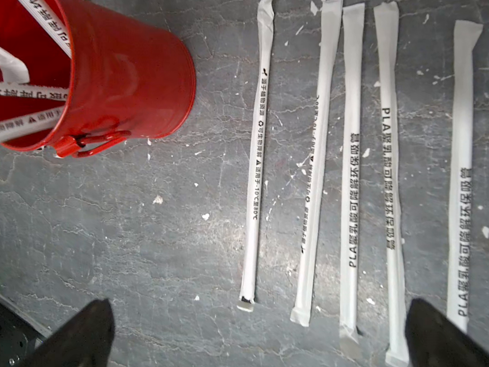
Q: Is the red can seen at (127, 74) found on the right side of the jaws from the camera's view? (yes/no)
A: No.
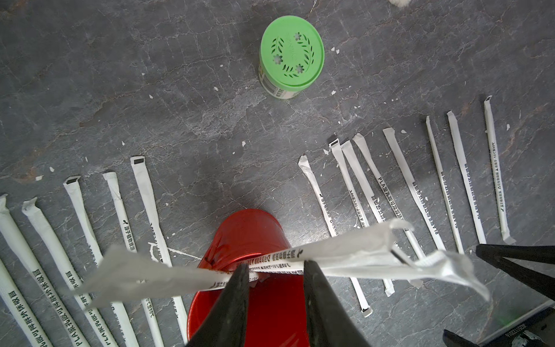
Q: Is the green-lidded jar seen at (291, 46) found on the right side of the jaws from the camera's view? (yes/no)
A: Yes.
